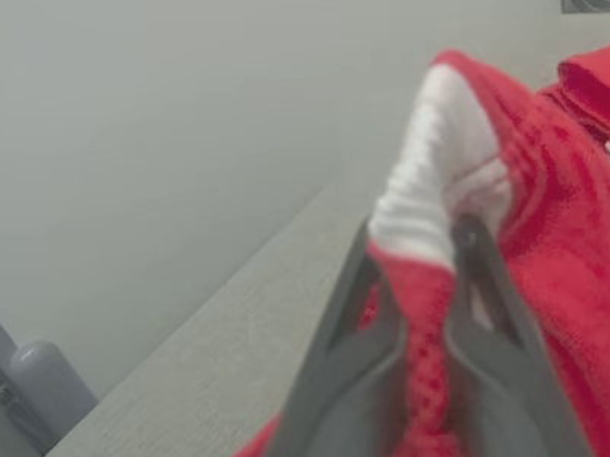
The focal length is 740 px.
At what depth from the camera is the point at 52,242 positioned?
1.927 ft

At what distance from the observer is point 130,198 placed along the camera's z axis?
620 mm

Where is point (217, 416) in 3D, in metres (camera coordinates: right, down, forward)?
(-0.035, 0.080, 0.332)

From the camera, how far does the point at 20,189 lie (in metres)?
0.565

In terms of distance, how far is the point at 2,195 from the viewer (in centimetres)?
55.8

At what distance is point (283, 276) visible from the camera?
1.313 feet

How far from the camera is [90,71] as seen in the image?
0.578 meters

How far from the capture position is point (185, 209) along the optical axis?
655mm

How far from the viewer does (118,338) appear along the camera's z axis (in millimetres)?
638

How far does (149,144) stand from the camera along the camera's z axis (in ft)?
2.035

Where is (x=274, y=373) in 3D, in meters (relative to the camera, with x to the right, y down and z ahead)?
(-0.012, 0.064, 0.341)
